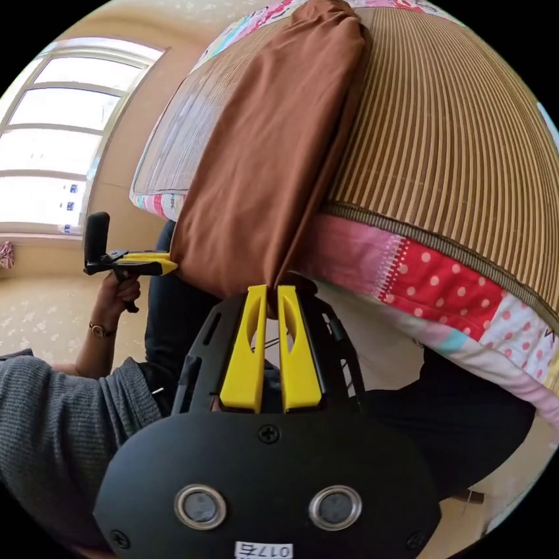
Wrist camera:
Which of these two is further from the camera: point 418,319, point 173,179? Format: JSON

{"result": "point 173,179"}

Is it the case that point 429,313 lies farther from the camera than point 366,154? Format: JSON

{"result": false}

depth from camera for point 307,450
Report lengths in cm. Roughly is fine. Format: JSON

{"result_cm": 4}

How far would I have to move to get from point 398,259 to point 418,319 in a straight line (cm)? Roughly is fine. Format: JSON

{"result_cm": 6}

